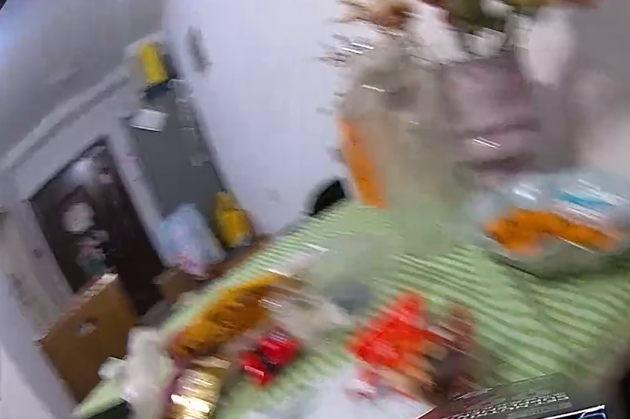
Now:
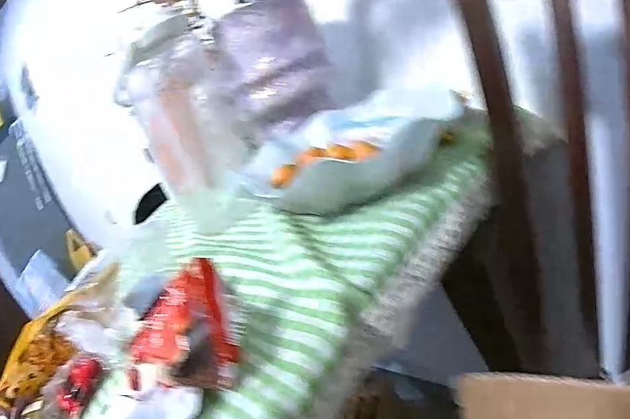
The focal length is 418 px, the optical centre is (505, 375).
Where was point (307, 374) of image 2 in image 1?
hidden
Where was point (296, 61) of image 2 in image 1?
[516, 122]
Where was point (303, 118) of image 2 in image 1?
[510, 173]
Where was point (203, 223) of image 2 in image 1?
[411, 244]
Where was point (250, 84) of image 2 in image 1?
[470, 132]
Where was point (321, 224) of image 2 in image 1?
[539, 285]
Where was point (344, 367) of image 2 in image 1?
hidden
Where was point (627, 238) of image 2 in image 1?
out of view
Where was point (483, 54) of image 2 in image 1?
out of view
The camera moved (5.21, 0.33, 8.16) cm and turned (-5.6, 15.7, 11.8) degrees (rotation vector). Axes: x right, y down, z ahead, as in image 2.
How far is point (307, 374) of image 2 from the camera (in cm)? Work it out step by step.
Same point in image 1: hidden, so can't triangulate
Estimated depth ≈ 21.0 cm
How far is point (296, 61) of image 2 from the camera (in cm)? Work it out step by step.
Same point in image 1: (516, 122)
Lens distortion: too large to triangulate
Estimated depth ≈ 31.3 cm
